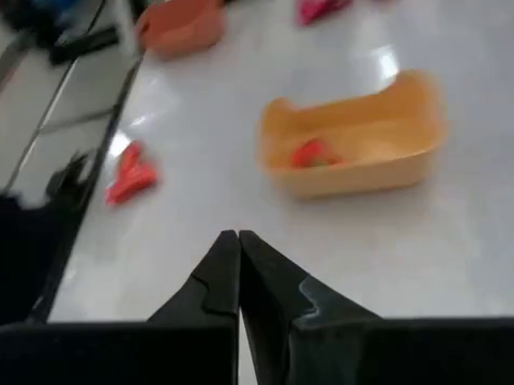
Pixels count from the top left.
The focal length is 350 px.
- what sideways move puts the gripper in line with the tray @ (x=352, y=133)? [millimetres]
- Right 144 millimetres.
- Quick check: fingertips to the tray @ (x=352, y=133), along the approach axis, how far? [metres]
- About 0.272 metres.
